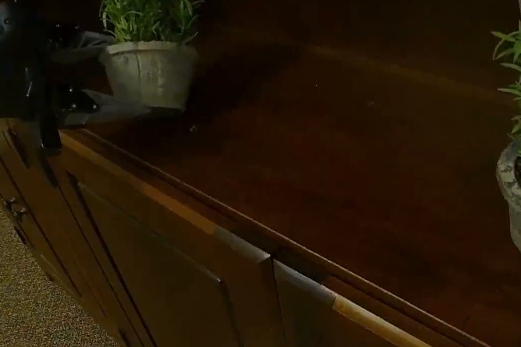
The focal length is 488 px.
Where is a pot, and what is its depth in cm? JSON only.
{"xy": [148, 76], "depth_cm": 44.5}
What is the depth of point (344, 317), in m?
0.329
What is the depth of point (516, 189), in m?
0.290
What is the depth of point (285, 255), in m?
0.360
